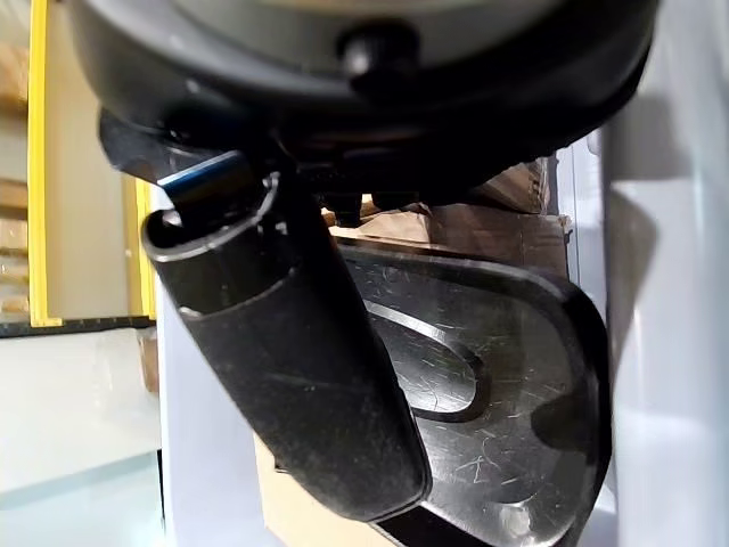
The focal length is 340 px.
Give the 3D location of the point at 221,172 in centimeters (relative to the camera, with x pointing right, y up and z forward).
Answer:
(-2.2, 1.8, 5.4)

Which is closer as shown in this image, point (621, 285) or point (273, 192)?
point (273, 192)

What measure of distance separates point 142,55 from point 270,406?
0.198 ft

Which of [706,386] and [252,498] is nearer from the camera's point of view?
[706,386]

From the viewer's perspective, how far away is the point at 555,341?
10.5 centimetres

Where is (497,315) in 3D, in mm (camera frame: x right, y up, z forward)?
(45, -9, 115)

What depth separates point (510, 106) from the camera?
51 mm

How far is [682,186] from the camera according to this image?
0.227 ft

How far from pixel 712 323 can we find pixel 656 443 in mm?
28

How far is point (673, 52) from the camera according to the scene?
2.64 inches

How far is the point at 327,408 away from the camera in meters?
0.072

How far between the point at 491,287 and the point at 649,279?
0.045 meters

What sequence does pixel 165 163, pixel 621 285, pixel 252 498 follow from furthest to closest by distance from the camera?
pixel 252 498, pixel 621 285, pixel 165 163

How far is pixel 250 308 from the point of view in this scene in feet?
0.197

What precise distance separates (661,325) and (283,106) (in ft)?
0.281

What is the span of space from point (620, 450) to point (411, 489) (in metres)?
0.050

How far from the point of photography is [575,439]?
0.104 metres

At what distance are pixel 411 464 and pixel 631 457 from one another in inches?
1.95

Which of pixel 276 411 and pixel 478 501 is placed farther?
pixel 478 501

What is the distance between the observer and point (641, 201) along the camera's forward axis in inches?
2.90

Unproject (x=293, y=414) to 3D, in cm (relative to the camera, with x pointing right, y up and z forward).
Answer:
(-1.5, -2.6, 7.2)

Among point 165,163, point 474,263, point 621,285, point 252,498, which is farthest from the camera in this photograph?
point 252,498

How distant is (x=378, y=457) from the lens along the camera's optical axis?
0.261ft
